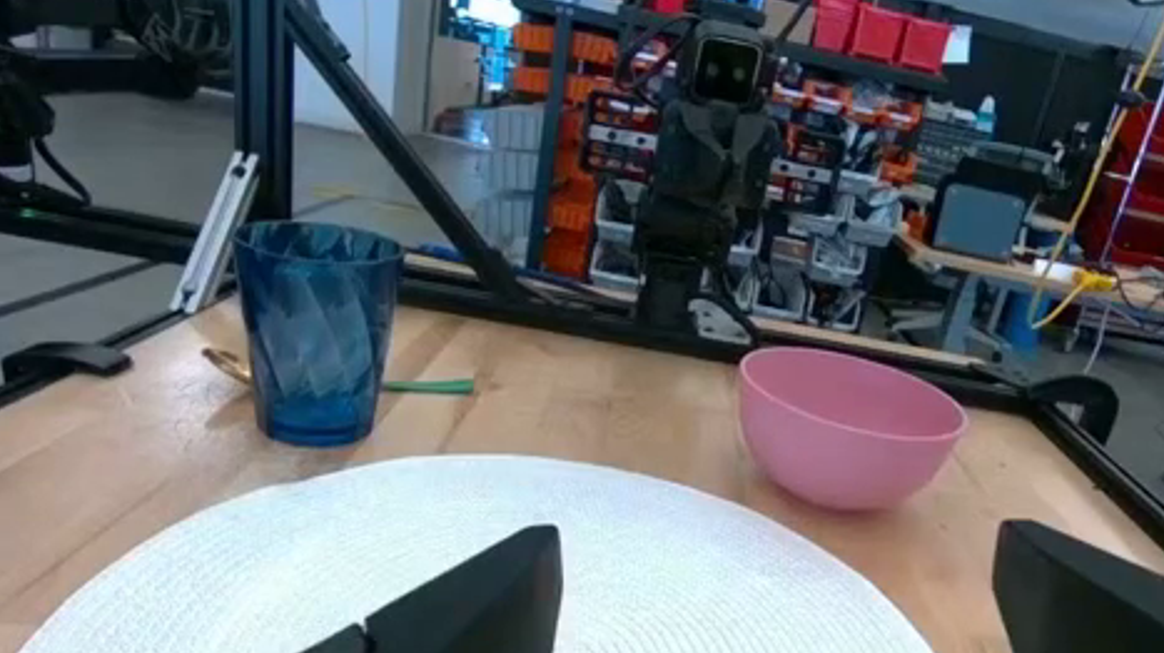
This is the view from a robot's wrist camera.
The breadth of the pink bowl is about 12.7 centimeters.
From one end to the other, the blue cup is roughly 13.4 centimeters.
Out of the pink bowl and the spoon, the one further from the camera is the spoon.
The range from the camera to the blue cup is 42.5 centimeters.
